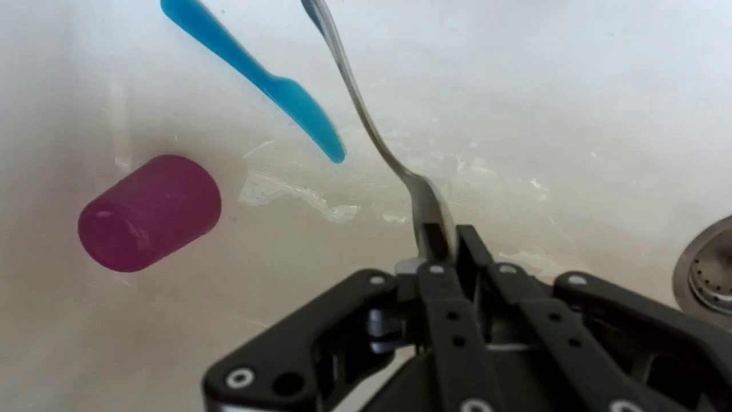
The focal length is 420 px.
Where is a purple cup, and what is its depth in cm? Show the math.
Location: (156, 210)
Edge pixels: (86, 250), (211, 177)
Span in pixels = sqrt((211 - 86)^2 + (250 - 177)^2) = 145 px
Real span ≈ 10.4 cm
Distance = focal length * real span / span in pixels = 420 * 10.4 / 145 = 30.1 cm
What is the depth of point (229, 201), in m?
0.36
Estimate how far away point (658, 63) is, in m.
0.28
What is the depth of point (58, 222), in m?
0.34
